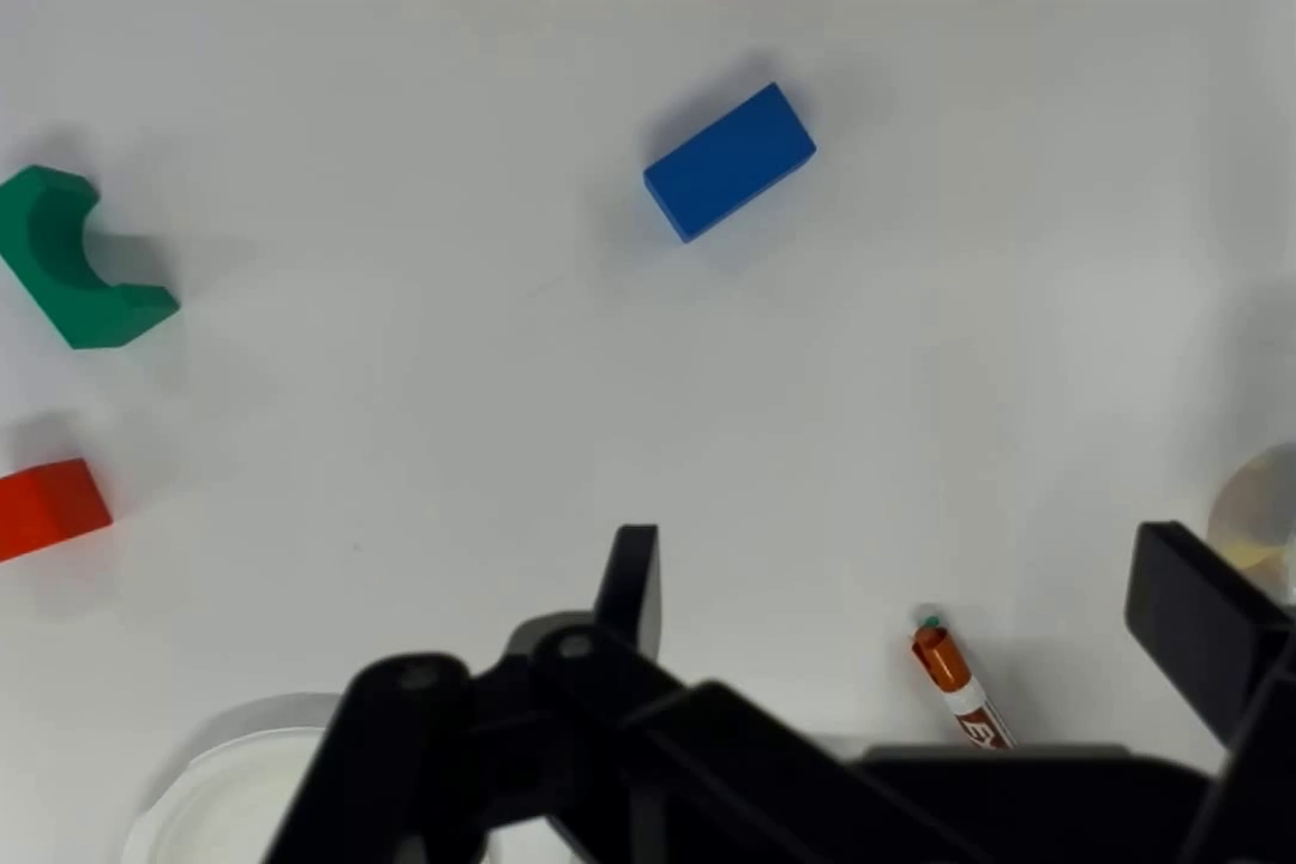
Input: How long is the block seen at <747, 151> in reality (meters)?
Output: around 0.06 m
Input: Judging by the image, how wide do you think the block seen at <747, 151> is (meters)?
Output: around 0.03 m
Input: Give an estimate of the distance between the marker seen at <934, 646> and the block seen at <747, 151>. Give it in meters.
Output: around 0.22 m
